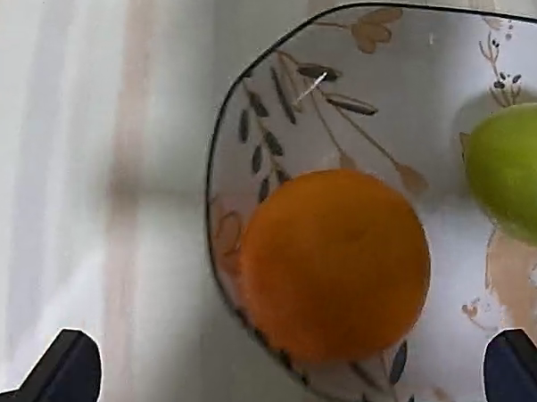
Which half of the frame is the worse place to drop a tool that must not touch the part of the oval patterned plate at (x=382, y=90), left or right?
Right
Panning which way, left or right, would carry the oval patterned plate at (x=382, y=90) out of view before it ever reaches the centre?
Left
